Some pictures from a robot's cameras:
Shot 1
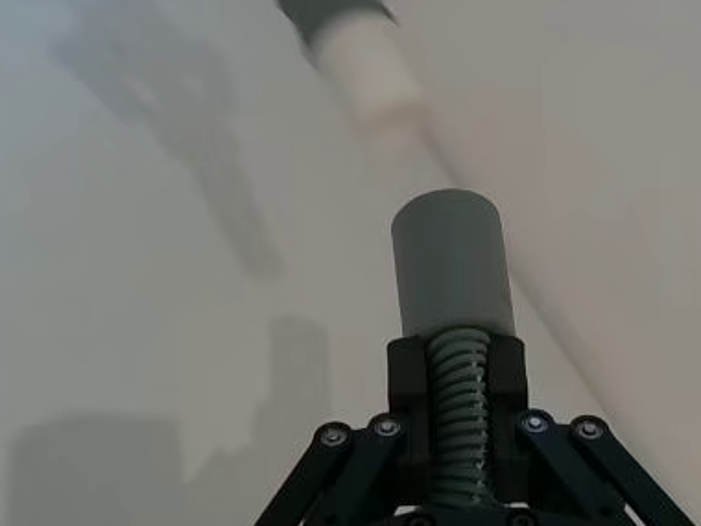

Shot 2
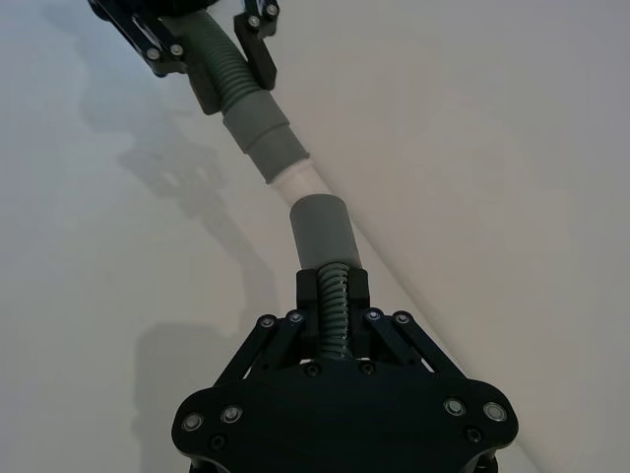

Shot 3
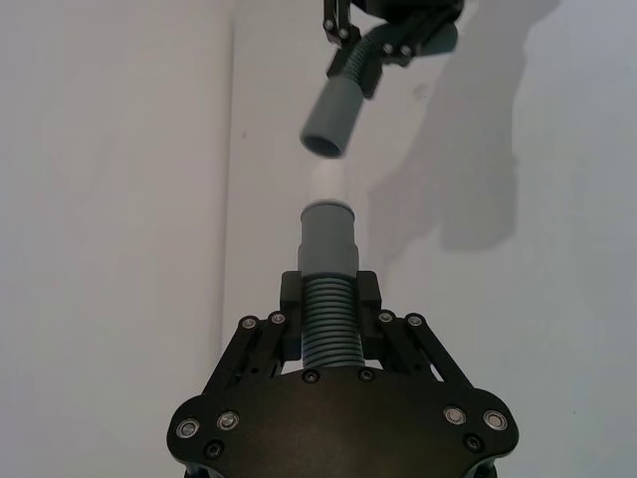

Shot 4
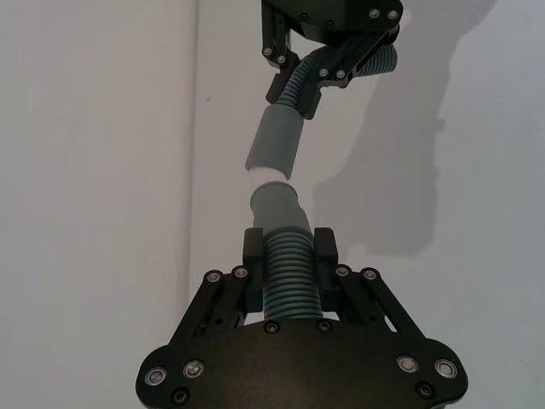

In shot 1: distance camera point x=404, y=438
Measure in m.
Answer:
0.144 m
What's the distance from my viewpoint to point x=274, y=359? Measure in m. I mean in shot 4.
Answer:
0.097 m
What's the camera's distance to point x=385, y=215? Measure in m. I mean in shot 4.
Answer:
0.298 m
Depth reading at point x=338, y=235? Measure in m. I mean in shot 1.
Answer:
0.364 m
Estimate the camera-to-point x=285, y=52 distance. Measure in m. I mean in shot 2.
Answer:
0.530 m
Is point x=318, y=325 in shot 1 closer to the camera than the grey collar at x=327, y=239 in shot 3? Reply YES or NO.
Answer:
NO
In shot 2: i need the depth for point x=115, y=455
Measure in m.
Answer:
0.231 m
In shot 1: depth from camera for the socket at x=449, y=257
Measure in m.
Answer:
0.164 m
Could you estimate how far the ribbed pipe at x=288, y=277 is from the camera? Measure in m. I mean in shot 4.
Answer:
0.145 m
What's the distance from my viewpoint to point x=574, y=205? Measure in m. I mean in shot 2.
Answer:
0.335 m
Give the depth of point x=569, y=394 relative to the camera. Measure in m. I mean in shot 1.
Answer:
0.387 m
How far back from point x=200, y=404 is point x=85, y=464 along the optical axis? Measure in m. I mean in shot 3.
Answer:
0.219 m
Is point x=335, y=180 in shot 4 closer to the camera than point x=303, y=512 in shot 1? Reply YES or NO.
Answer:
NO
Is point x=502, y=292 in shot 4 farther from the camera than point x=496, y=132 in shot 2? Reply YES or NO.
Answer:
NO
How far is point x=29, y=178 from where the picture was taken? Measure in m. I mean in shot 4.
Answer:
0.368 m
